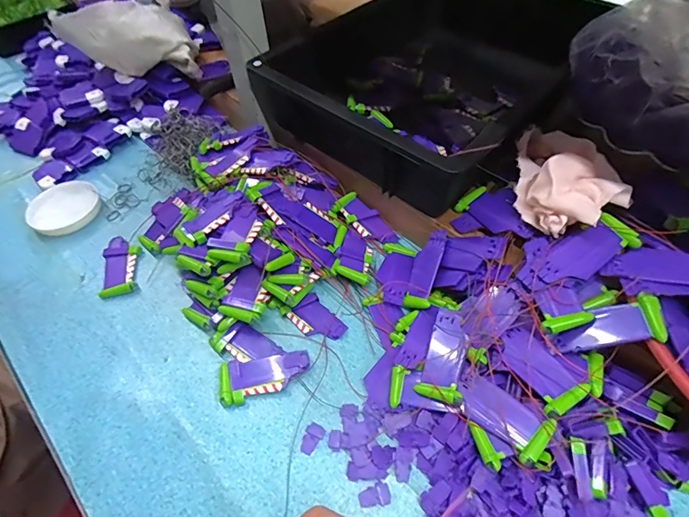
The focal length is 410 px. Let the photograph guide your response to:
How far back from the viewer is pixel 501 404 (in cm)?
35.7

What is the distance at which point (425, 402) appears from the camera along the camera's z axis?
38.2 cm

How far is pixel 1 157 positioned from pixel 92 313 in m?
0.434

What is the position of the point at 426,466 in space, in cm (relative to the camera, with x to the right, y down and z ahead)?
(7.2, 18.2, 36.1)

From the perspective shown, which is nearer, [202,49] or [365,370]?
[365,370]

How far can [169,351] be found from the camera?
443 millimetres

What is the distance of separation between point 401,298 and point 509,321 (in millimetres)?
113

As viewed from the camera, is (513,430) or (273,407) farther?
(273,407)

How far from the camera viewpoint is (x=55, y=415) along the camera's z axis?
0.403 m

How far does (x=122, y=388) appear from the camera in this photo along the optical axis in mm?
417

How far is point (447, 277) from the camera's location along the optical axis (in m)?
0.436

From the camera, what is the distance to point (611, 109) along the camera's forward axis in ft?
1.454

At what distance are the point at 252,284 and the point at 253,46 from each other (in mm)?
292

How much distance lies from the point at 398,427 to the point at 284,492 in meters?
0.115

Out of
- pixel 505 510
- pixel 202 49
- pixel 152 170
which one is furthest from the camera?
pixel 202 49

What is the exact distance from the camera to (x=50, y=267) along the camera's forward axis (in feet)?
1.715

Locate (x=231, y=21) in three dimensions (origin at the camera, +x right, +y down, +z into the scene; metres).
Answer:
(-0.129, -0.271, 0.470)

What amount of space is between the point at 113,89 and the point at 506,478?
78.4cm

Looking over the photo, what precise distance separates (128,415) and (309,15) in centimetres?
66.8

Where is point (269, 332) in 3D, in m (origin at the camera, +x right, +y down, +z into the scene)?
(-0.081, 0.081, 0.449)

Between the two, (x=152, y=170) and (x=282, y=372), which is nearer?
(x=282, y=372)

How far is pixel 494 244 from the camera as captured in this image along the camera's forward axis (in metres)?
0.409

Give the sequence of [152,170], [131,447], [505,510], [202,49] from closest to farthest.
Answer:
[505,510] → [131,447] → [152,170] → [202,49]
